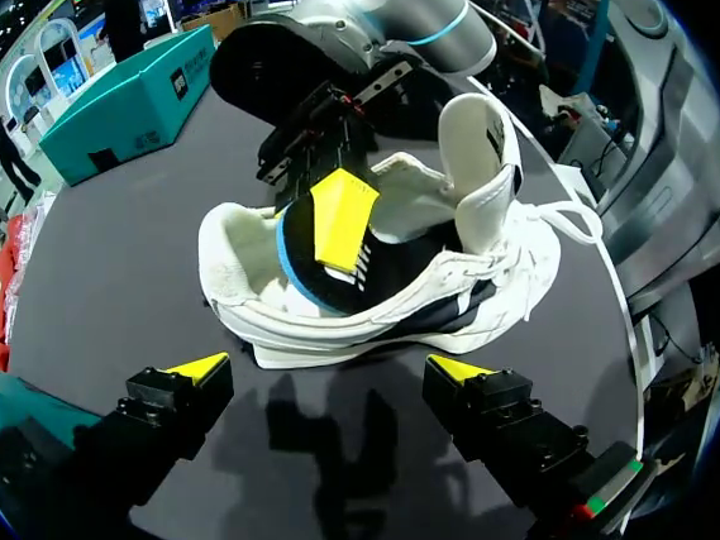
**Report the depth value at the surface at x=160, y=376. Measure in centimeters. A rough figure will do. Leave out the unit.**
6

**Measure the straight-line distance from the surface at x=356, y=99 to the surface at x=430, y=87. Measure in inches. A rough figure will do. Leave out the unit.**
17

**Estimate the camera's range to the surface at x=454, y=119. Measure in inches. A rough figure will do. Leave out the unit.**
4

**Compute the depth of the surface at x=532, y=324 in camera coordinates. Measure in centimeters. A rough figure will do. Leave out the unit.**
22

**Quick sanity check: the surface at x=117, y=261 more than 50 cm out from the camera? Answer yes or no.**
no

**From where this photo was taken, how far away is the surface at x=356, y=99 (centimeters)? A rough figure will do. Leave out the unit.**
13

